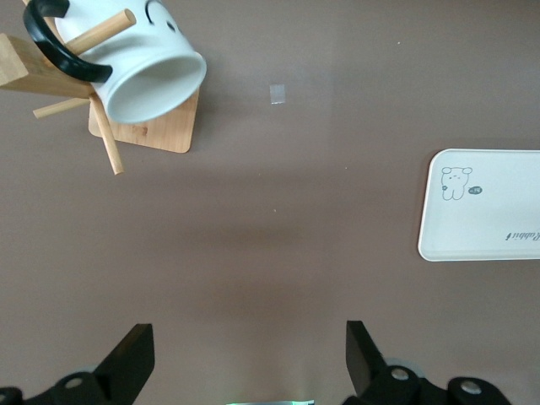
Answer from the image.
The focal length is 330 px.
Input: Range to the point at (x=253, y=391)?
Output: approximately 0.693 meters
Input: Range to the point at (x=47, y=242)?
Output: approximately 0.569 meters
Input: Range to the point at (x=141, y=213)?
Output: approximately 0.570 meters
